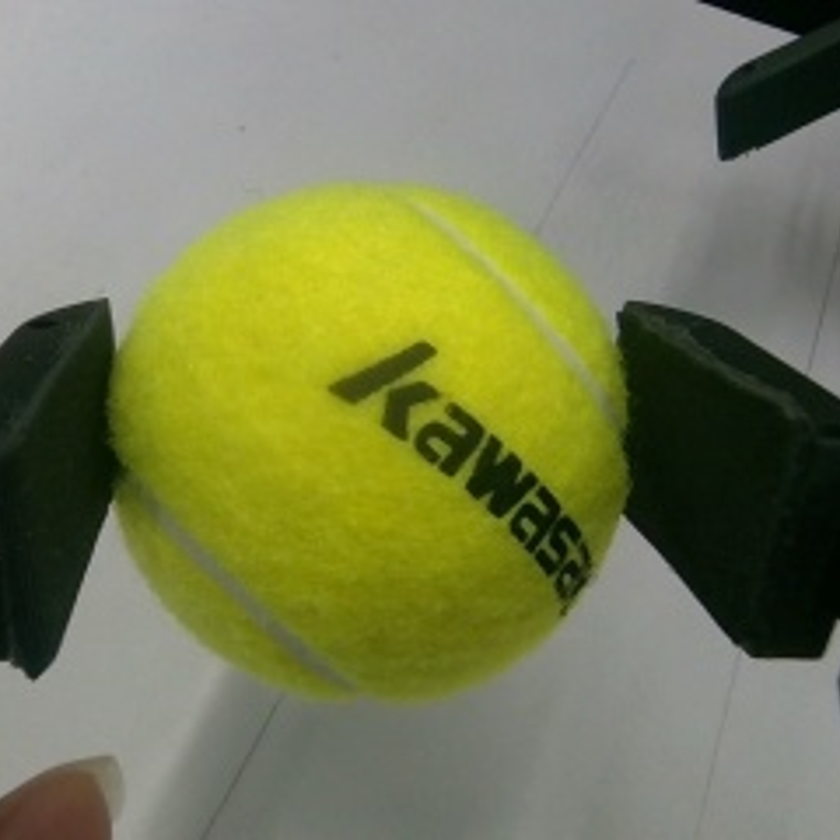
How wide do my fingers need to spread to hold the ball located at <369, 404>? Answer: 5.3 cm
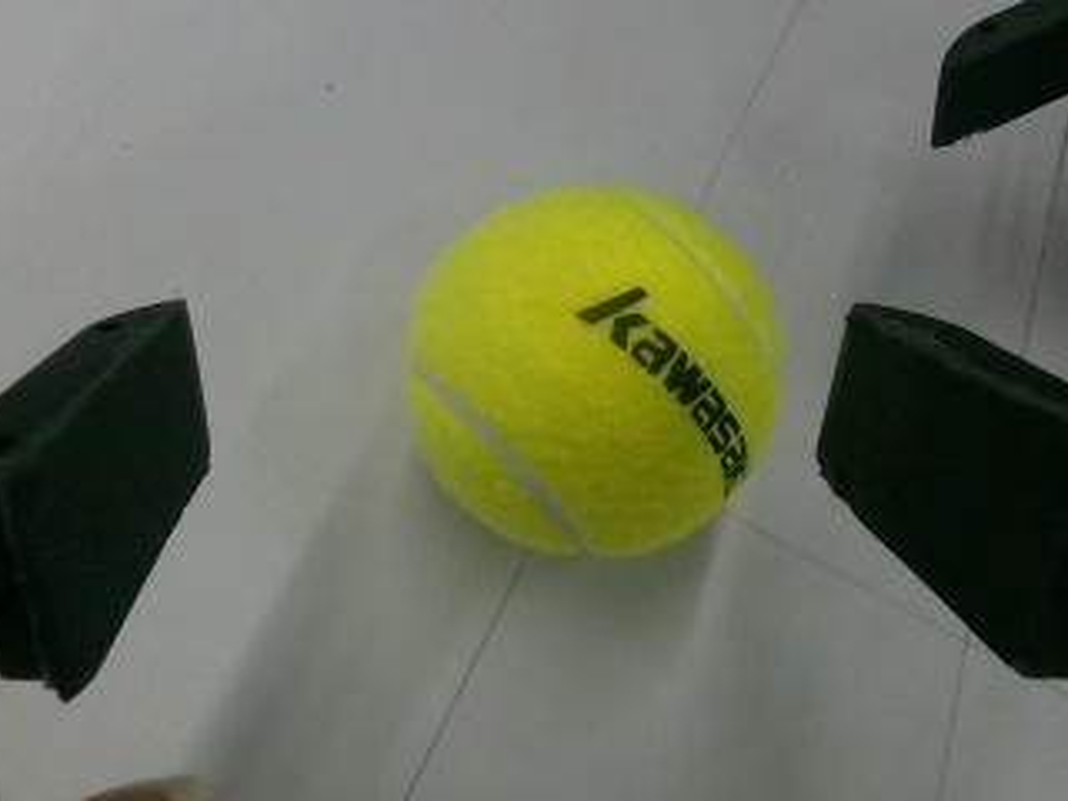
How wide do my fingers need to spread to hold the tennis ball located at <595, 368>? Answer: 6.0 cm
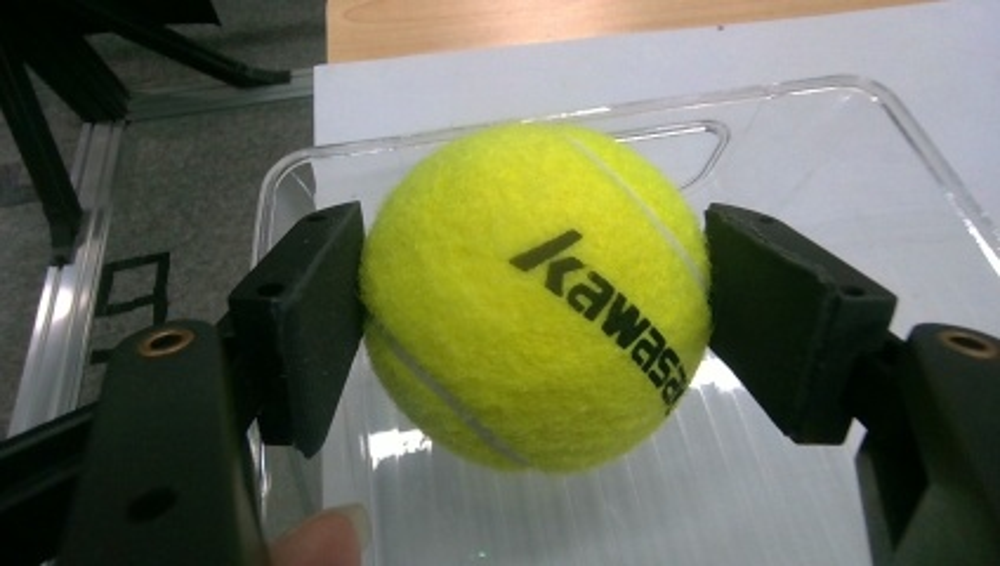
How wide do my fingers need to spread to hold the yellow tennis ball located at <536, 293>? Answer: 5.3 cm
